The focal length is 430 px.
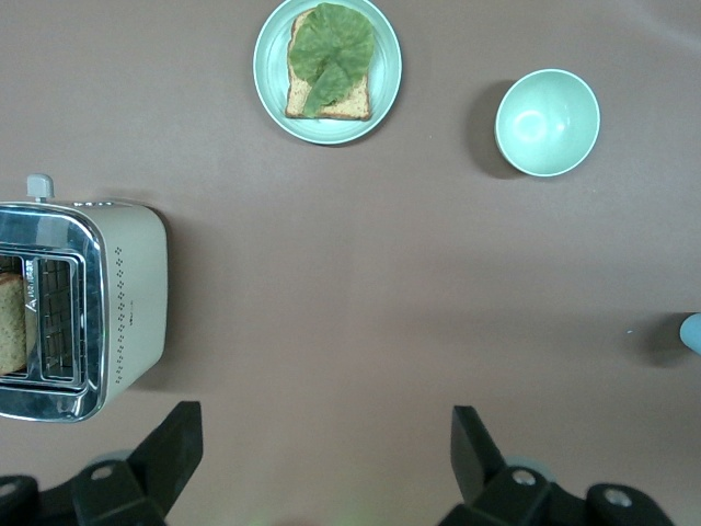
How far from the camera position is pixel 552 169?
576 millimetres

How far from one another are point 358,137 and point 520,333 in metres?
0.384

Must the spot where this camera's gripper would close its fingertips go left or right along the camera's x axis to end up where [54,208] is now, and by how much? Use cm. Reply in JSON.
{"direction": "left", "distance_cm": 30.8}

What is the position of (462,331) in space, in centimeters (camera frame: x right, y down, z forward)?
(16.7, 9.8, 65.2)

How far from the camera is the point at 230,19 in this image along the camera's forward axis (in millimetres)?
580

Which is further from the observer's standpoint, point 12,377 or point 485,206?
point 485,206

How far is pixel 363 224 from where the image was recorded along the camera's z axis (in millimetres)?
626

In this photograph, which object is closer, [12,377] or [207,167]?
[12,377]

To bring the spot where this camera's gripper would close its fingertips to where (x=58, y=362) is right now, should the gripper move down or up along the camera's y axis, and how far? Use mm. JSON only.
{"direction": "down", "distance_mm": 47}

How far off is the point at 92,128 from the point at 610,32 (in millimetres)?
741

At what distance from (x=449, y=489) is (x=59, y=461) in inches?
25.28

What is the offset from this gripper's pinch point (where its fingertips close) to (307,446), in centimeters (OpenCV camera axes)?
(-6.5, 22.7, 52.0)

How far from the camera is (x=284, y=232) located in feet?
2.061

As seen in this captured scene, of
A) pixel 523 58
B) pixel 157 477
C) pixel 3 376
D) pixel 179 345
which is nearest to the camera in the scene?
pixel 157 477

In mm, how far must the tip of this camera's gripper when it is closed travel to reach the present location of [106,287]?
405

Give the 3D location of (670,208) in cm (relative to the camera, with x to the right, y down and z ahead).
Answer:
(46.8, -8.7, 62.1)

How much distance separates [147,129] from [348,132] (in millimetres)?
289

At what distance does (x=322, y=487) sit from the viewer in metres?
0.696

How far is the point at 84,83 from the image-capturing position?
594 mm

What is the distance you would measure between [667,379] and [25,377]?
2.915ft

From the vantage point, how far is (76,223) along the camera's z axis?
447 mm

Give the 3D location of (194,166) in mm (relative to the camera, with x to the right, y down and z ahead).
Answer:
(-231, -147, 612)

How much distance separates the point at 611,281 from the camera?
63.8 cm

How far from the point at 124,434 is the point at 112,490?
2.294 feet

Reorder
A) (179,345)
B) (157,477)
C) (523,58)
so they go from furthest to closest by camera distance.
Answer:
(179,345) > (523,58) > (157,477)

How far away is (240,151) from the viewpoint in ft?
1.998

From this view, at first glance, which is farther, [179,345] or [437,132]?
[179,345]
